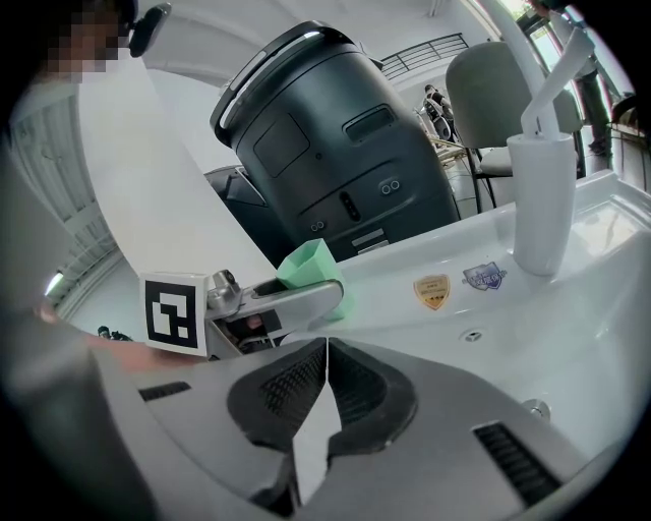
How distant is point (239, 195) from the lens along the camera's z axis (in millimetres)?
644

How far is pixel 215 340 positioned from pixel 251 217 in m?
0.690

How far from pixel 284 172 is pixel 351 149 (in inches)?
7.72

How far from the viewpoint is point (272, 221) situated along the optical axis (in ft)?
2.492

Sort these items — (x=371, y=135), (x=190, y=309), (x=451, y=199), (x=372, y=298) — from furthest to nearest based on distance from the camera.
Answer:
(x=451, y=199) > (x=371, y=135) > (x=372, y=298) > (x=190, y=309)

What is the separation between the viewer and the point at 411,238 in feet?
0.622

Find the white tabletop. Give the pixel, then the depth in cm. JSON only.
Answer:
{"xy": [397, 306], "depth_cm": 15.8}

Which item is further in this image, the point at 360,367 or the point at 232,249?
the point at 232,249

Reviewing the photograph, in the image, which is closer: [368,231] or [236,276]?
[236,276]

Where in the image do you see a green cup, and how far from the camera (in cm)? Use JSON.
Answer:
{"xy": [307, 262], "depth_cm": 14.5}

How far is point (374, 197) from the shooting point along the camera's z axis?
0.373 meters

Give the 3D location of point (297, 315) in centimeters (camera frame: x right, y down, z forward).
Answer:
(-2.8, 5.1, 13.3)

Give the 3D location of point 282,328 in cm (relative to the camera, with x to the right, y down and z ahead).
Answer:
(-4.2, 6.3, 13.1)

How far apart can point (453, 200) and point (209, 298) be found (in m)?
0.572

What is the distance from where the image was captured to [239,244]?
1.071 ft

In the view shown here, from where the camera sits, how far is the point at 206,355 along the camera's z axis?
0.091 metres

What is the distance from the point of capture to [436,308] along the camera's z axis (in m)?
0.129

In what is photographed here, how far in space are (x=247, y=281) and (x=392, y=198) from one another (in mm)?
405

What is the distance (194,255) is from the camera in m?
0.240
